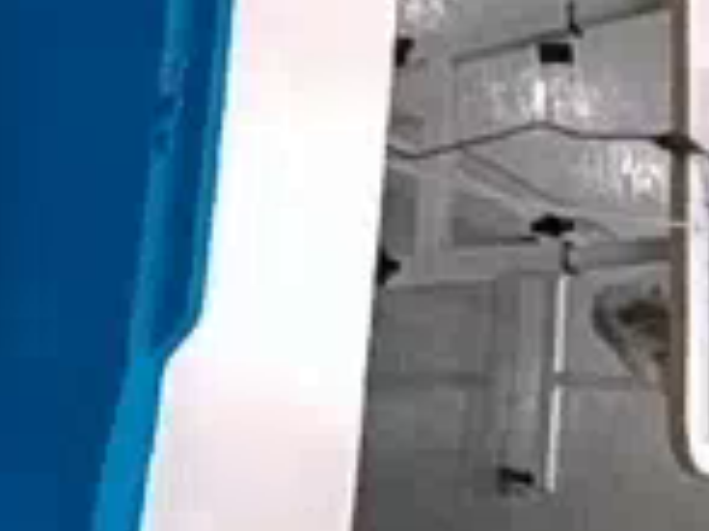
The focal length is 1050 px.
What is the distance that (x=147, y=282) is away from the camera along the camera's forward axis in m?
0.239

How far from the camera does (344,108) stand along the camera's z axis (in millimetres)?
434

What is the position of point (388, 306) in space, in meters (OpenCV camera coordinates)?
(0.049, 0.071, 1.872)

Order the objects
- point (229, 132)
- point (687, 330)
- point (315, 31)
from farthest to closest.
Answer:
1. point (687, 330)
2. point (315, 31)
3. point (229, 132)

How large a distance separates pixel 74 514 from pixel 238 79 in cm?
19.5

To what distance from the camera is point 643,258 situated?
1.083m

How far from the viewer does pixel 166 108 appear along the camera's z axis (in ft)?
0.808

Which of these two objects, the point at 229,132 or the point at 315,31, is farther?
the point at 315,31

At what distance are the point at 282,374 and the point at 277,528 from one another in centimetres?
5.6

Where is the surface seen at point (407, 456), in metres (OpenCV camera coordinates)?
(0.083, 0.333, 1.888)

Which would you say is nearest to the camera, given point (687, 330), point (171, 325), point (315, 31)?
point (171, 325)

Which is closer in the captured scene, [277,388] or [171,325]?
[171,325]

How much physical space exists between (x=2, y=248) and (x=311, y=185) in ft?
0.559

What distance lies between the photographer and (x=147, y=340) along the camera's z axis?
238 millimetres

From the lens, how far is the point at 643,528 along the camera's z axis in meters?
2.749

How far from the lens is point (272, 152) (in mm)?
395

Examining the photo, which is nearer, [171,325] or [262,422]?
[171,325]

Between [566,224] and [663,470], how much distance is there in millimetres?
1911

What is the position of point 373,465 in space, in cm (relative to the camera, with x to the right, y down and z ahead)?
(2.3, 33.7, 180.7)

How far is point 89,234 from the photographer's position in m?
0.247

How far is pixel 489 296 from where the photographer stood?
2152 mm

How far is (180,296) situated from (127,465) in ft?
0.132

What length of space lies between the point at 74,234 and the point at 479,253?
3.108ft
